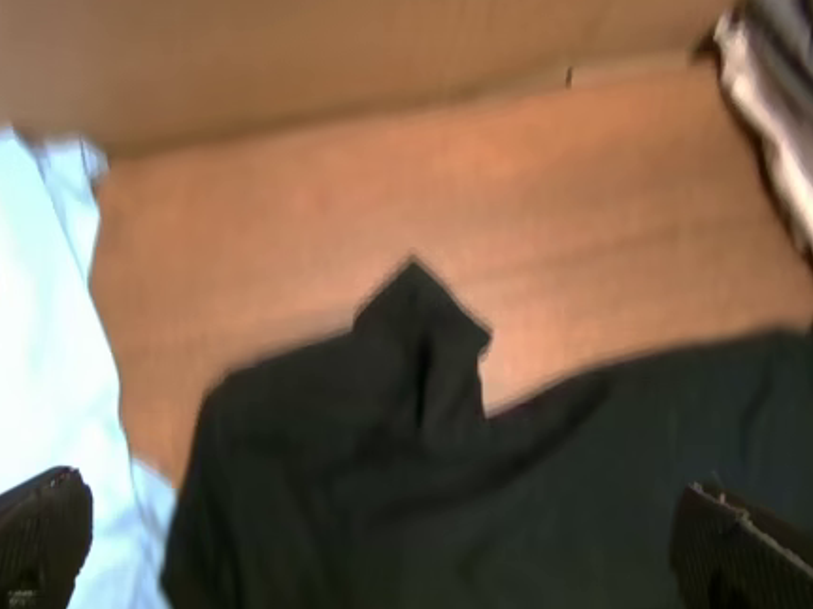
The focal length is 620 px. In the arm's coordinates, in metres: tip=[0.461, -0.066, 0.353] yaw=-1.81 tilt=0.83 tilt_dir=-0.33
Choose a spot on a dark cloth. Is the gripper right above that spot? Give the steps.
Dark cloth: pixel (380, 508)
Going straight down, the gripper lands at: (333, 519)
Offset right in the picture ≈ 0.032 m
Offset up in the picture ≈ 0.008 m
Picture right, in the arm's axes = (cos(yaw), sin(yaw)) = (cos(-1.81), sin(-1.81)) = (-0.237, -0.972)
Picture up, in the arm's axes = (-sin(yaw), cos(yaw)) = (0.972, -0.237)
Move = offset right × picture right + offset up × picture up = 0.032 × (-0.237, -0.972) + 0.008 × (0.972, -0.237) = (0.000, -0.033) m
New position = tip + move = (0.461, -0.066) + (0.000, -0.033) = (0.461, -0.099) m
Length of the move = √(0.000² + (-0.033)²) = 0.033 m
Lined up (within 0.02 m)? 0.033 ≥ 0.02, so no
